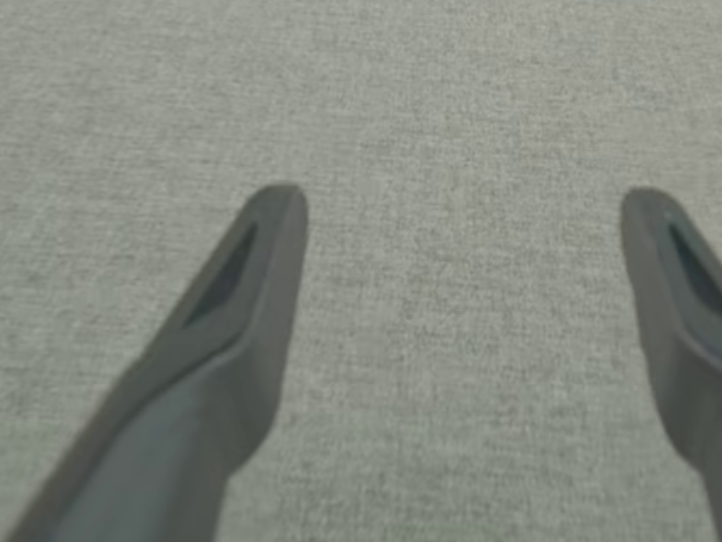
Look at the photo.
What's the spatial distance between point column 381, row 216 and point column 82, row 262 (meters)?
about 0.068 m
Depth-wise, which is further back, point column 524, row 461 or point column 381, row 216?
point column 381, row 216
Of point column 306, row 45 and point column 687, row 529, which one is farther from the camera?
point column 306, row 45
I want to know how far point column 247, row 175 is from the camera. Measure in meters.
about 0.214 m
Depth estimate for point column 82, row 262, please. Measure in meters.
about 0.198 m
